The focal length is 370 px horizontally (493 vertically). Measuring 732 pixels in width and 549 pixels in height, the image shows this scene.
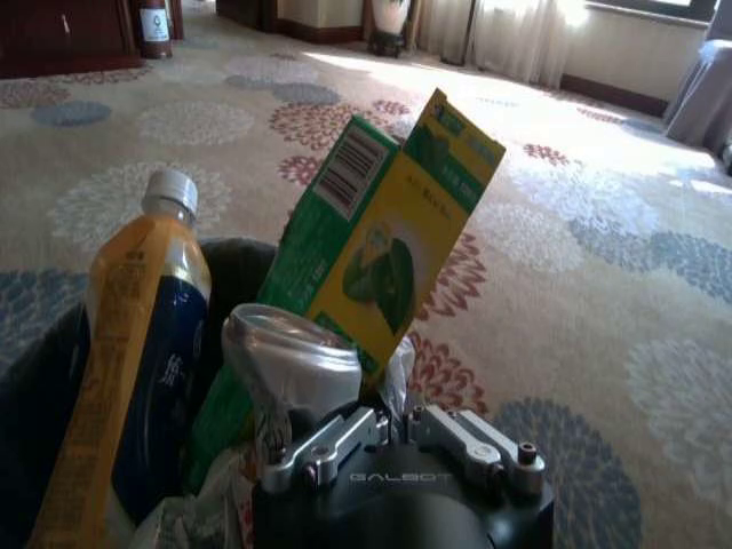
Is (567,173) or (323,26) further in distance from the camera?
(323,26)

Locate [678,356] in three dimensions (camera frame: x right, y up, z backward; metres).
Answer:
(0.711, -0.128, -0.861)

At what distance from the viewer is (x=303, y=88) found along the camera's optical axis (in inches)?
79.67

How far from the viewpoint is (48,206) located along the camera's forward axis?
3.139ft

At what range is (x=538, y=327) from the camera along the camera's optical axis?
2.847 ft

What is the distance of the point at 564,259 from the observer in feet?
3.625

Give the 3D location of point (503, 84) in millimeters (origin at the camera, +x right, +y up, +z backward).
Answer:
(1004, 1133, -2834)

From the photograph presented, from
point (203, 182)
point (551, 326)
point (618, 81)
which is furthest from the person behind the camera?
point (618, 81)

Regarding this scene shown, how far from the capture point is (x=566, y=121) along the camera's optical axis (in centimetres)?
227.1

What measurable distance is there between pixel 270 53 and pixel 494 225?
206.3 centimetres

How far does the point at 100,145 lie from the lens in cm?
123.3

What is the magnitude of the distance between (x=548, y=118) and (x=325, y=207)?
244.8 centimetres

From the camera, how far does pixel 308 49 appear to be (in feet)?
9.136

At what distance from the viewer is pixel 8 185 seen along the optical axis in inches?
39.21

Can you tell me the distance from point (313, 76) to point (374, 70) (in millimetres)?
541

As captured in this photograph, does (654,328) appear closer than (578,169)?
Yes

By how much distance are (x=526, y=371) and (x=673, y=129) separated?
2.318 metres
